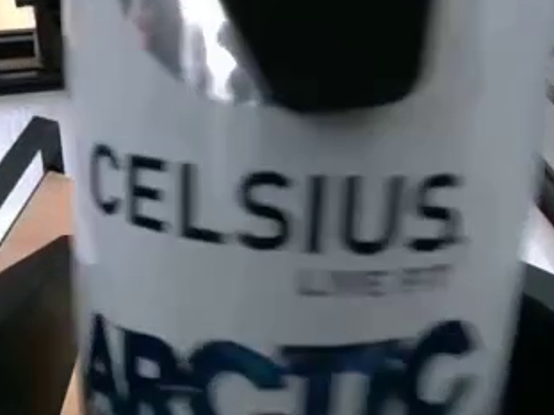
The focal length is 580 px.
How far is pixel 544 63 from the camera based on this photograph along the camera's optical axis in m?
0.064

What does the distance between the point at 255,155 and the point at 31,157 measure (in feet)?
0.655

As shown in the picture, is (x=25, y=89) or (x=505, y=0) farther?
(x=25, y=89)

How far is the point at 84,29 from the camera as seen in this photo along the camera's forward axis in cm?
5.9

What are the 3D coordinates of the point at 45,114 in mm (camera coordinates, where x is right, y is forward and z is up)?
(-202, 478, 80)

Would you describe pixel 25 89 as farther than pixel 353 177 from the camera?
Yes

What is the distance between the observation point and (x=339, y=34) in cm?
5.3

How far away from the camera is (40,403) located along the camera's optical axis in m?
0.081

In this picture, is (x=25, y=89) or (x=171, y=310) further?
(x=25, y=89)

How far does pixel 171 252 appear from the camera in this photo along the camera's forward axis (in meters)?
0.060

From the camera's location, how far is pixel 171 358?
0.064m

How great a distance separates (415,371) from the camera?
6.6cm

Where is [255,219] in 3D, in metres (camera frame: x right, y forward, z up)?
(-0.002, 0.058, -0.001)

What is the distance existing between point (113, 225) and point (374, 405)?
3.4 cm

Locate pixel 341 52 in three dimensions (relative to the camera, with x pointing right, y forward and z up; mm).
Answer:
(6, 53, 14)

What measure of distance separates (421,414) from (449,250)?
0.019 metres

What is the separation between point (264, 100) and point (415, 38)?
1.5 cm

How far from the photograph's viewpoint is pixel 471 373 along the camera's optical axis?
0.229 ft

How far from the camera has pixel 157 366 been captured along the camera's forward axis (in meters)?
0.065
